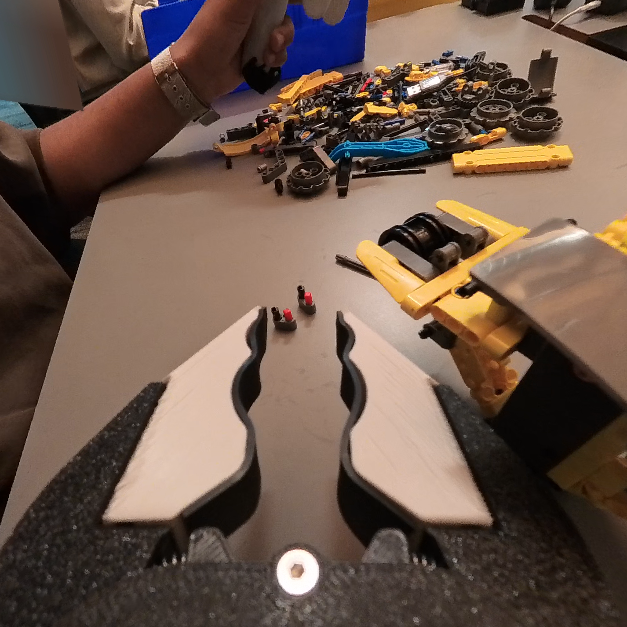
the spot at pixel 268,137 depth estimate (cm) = 40.4
